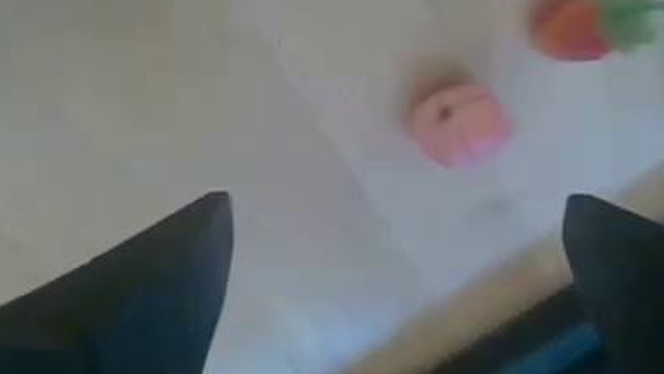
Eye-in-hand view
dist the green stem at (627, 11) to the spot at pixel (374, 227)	112 mm.
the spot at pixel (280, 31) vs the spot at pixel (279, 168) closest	The spot at pixel (280, 31).
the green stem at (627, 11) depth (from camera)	169 mm.
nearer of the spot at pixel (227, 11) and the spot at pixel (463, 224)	The spot at pixel (227, 11).
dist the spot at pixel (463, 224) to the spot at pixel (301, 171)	75 mm.
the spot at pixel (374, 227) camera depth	207 mm.
